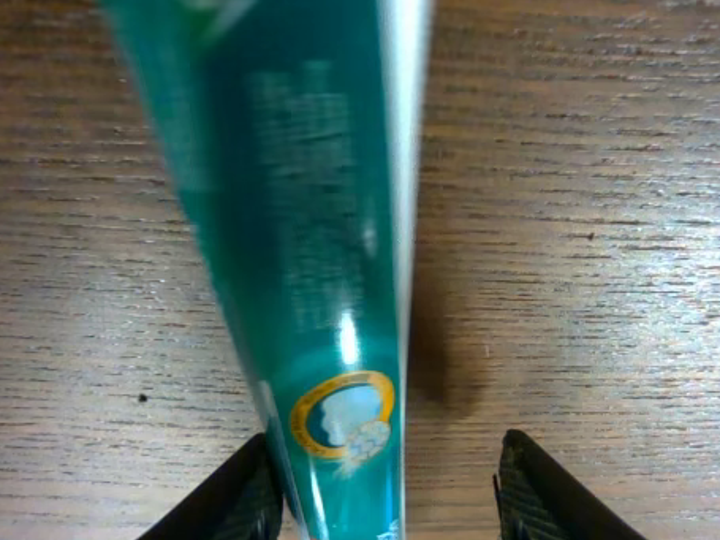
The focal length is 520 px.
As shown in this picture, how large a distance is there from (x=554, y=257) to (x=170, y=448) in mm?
83

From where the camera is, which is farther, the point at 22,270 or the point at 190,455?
the point at 190,455

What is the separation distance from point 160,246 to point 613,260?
0.07m

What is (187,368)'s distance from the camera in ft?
0.30

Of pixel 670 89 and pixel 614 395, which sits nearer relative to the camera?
pixel 670 89

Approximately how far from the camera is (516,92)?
63 mm

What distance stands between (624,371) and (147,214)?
8.5 centimetres

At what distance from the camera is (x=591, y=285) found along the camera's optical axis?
3.17 inches

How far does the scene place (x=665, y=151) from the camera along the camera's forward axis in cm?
6.7

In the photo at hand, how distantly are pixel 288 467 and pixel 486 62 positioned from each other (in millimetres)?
64

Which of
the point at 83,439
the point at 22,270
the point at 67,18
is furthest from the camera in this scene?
the point at 83,439

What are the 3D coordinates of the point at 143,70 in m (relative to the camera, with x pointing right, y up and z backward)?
(-0.025, 0.023, -0.061)

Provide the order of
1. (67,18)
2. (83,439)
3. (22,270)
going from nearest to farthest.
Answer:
(67,18) < (22,270) < (83,439)

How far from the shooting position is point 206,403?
9.7 cm

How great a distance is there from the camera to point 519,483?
7.8 cm

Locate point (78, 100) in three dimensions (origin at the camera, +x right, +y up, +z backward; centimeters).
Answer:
(-3.4, 2.0, -6.4)

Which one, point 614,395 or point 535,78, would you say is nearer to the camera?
point 535,78

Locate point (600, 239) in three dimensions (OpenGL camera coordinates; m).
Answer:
(0.036, 0.005, -0.075)

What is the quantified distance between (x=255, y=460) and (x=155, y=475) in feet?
0.14

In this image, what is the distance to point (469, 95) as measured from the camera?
2.49 inches

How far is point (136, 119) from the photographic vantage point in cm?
6.5

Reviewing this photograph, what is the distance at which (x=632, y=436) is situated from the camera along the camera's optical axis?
0.343ft
